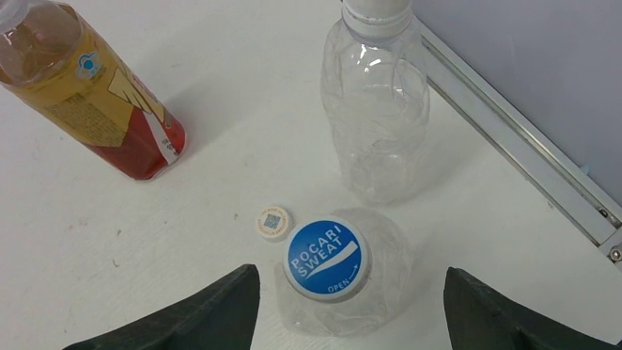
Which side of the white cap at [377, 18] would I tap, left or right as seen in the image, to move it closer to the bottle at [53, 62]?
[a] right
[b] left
[a] right
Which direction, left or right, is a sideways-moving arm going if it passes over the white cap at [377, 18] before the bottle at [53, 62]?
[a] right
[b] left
[b] left
